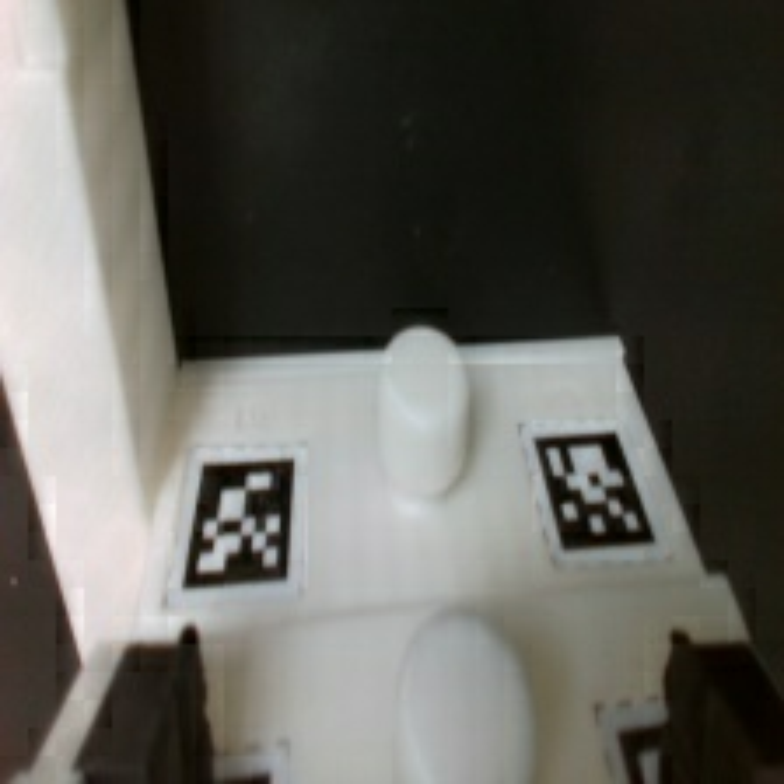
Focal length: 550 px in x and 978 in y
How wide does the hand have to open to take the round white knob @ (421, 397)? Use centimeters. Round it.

Roughly 2 cm.

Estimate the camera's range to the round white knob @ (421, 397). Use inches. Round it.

The camera is 4 in from the round white knob @ (421, 397).

